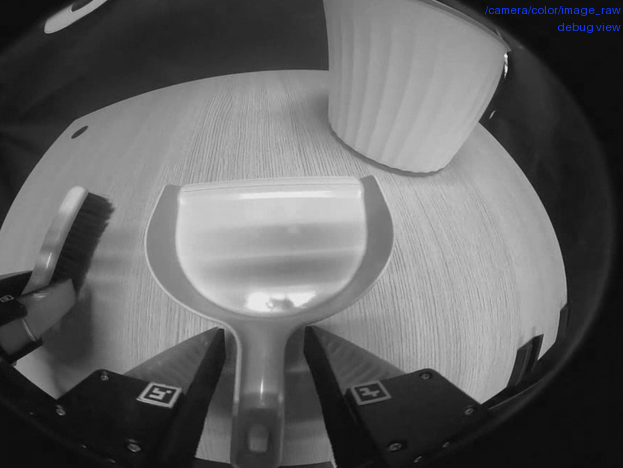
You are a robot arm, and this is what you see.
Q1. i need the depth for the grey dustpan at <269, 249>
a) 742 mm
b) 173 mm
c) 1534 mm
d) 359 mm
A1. b) 173 mm

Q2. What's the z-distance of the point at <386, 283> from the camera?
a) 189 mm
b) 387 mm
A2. a) 189 mm

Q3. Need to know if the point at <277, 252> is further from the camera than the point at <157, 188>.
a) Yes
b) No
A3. b) No

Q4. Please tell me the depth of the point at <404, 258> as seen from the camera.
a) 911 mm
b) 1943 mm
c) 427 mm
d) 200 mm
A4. d) 200 mm

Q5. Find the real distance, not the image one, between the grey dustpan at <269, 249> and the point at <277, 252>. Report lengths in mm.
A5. 7 mm.

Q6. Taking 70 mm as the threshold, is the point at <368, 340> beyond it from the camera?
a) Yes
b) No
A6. a) Yes

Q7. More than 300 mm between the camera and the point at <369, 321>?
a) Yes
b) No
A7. b) No

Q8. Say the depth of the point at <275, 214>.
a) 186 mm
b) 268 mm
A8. a) 186 mm

